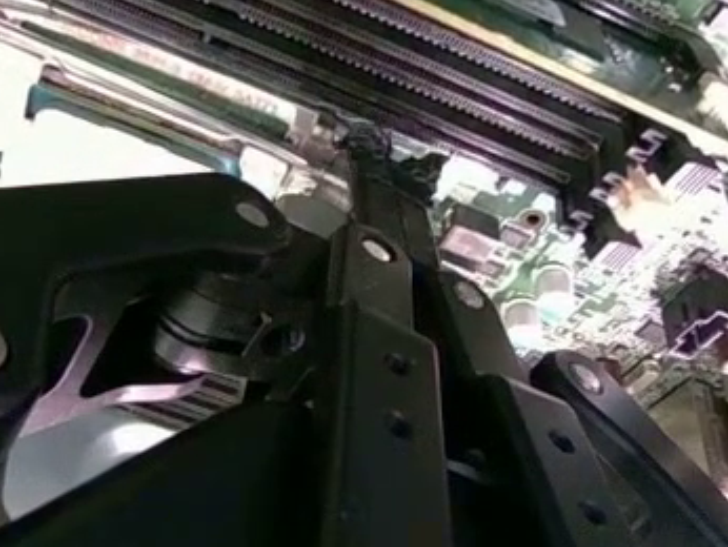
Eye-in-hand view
the spot at [352, 3] to the spot at [184, 297] dist (m) = 0.064
the spot at [81, 280] camera distance (m) = 0.087
Distance (the spot at [97, 13], the spot at [356, 505]) (m) = 0.107
the spot at [356, 505] range from camera (m) = 0.070
